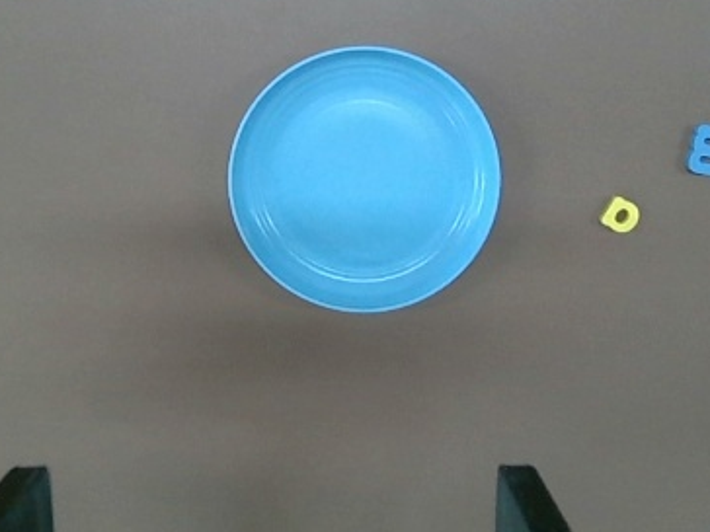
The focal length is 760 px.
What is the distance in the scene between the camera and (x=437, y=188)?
0.568 metres

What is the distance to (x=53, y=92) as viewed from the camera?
0.550 meters

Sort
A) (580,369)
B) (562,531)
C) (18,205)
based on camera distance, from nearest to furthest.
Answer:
(562,531) → (18,205) → (580,369)

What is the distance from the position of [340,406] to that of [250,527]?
0.135 meters

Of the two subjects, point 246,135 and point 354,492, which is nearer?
point 246,135

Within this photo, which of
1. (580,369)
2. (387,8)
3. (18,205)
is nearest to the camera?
(387,8)

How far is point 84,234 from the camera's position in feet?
1.906

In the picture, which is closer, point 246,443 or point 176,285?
point 176,285

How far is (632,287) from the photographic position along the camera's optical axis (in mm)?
600

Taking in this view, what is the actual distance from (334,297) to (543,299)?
16.4 centimetres

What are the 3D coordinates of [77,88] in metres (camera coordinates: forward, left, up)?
(0.549, 0.209, 0.133)

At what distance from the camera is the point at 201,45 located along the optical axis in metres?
0.542

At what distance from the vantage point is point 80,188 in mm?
570

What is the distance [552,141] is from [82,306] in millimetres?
387

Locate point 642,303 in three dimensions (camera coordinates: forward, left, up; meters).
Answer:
(0.603, -0.224, -0.028)

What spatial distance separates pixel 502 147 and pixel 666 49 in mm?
137

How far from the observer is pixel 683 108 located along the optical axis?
1.841 ft

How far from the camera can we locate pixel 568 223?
1.918ft

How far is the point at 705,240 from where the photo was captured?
590 mm

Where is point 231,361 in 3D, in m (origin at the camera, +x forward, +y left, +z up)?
(0.612, 0.100, -0.076)

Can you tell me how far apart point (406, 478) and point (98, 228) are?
1.056 ft

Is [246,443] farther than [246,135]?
Yes

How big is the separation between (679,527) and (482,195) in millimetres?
337
